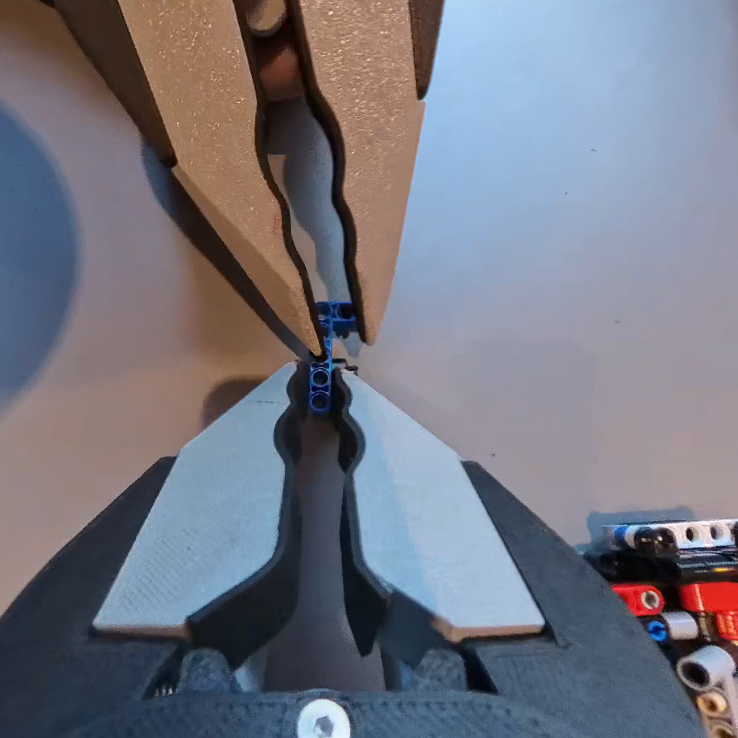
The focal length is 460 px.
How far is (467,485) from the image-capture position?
0.090 metres

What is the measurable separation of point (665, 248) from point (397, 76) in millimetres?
147

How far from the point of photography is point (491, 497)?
87mm

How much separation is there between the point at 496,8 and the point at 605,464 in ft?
0.704

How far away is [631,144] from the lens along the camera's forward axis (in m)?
0.225

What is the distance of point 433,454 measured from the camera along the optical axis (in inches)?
3.87

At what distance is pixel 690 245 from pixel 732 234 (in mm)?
20

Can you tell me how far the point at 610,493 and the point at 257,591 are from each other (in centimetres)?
14.8

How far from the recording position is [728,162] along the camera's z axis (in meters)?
0.228

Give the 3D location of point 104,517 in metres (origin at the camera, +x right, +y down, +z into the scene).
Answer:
(-0.047, 0.027, 0.074)

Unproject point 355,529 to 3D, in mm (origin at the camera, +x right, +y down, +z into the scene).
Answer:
(-3, 29, 77)

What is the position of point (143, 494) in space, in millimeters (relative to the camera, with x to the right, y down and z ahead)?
(-43, 24, 80)

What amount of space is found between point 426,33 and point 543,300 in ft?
0.349

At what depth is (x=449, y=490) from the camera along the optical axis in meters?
0.088

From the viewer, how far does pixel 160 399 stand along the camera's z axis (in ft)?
0.513

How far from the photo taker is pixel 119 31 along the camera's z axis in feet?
0.353

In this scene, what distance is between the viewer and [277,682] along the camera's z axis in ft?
0.433
